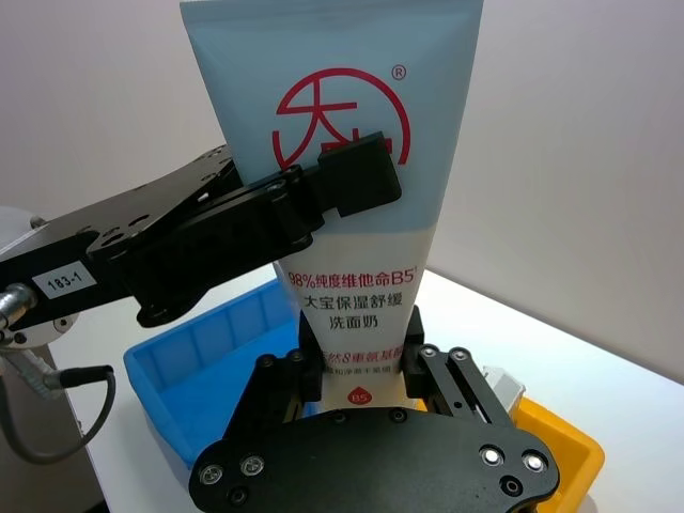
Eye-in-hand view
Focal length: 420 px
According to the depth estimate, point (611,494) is 348mm from the camera.
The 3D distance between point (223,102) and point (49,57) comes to 735mm.
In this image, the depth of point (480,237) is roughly 553mm.
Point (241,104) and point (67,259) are 76mm apart.
